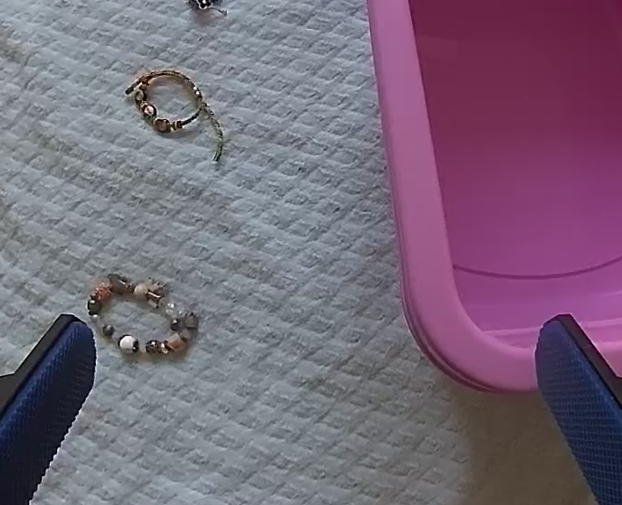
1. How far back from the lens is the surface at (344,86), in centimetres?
roughly 38.3 cm
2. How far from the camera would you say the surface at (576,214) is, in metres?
roughly 0.364 m
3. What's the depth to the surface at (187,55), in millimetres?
roughly 395 mm
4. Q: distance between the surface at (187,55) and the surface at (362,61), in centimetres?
roughly 13.2 cm
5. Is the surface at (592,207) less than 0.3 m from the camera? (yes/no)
no
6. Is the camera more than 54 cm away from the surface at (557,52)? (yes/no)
no
